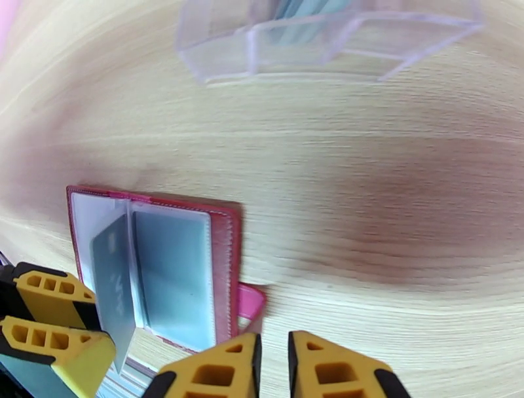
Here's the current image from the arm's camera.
If the dark credit card near (113,281) slid straight away from the gripper, which way would it move across this image, left or right?

left

Viewed in portrait after a clockwise quarter-turn, does the dark credit card near (113,281) lie toward the top or bottom?

top

